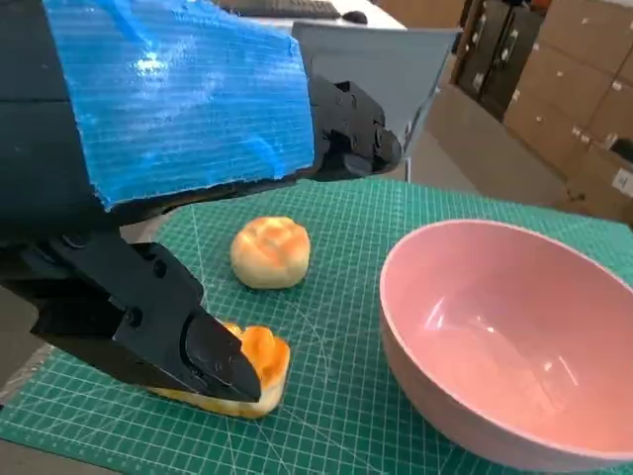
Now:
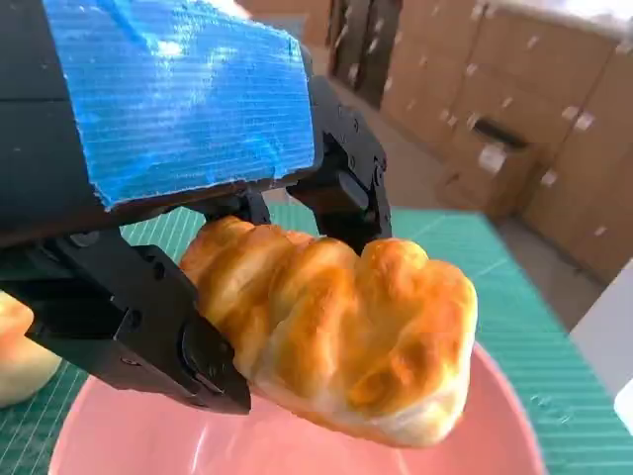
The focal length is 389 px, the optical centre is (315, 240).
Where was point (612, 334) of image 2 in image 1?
out of view
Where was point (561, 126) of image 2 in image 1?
out of view
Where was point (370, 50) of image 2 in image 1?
[502, 59]
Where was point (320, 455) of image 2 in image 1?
[489, 365]
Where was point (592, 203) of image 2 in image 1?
out of view
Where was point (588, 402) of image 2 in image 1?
out of view
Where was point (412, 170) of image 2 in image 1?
[531, 186]
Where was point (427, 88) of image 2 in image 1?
[560, 103]
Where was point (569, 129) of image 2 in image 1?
out of view
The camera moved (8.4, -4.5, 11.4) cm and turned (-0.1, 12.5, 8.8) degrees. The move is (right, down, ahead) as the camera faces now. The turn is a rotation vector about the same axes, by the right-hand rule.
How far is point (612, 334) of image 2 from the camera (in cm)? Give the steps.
Same point in image 1: out of view, so can't triangulate
Estimated depth ≈ 83.6 cm
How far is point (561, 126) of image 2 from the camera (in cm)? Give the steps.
Same point in image 1: out of view, so can't triangulate
Estimated depth ≈ 155.7 cm
